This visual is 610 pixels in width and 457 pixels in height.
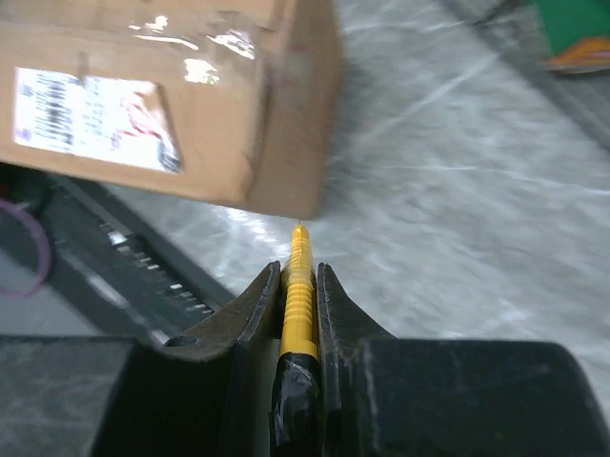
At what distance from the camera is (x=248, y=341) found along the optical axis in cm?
7.3

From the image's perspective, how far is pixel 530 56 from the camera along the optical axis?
1.160ft

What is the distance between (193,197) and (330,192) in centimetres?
19.5

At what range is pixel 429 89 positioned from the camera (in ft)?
1.249

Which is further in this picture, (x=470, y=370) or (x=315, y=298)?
(x=315, y=298)

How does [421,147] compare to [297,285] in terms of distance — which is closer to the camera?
[297,285]

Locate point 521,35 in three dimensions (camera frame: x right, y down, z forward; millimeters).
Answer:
(203, -185, 358)

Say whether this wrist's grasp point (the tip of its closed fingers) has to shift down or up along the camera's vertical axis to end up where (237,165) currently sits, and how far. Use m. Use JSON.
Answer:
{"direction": "up", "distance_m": 0.055}

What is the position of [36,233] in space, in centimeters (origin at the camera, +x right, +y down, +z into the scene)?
(-36.3, 1.0, 48.7)

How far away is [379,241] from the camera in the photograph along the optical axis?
1.297ft

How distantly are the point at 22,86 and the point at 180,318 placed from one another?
0.286 metres

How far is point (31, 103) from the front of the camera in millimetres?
252

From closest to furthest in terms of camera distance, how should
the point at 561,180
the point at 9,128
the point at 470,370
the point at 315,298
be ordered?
the point at 470,370
the point at 315,298
the point at 9,128
the point at 561,180

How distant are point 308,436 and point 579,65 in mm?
370

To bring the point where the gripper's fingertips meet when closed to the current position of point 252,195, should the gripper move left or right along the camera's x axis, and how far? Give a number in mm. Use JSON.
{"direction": "left", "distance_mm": 32}

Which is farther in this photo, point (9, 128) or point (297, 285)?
point (9, 128)

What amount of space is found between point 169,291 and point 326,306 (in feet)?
1.302

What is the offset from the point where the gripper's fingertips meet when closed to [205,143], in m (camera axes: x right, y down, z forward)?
(-0.059, -0.069, 0.076)

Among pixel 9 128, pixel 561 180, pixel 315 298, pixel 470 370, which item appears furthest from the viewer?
pixel 561 180

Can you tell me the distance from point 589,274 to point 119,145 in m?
0.418

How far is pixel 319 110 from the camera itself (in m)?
0.339

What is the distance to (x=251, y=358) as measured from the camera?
0.070 m

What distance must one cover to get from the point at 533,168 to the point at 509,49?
11.8 centimetres

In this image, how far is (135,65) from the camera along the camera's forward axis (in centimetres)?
23.2

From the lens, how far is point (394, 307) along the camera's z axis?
39.4 cm

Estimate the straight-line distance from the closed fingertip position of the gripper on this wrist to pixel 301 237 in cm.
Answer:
2.4

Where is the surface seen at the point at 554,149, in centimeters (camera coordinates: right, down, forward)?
(23.3, -7.5, 35.7)
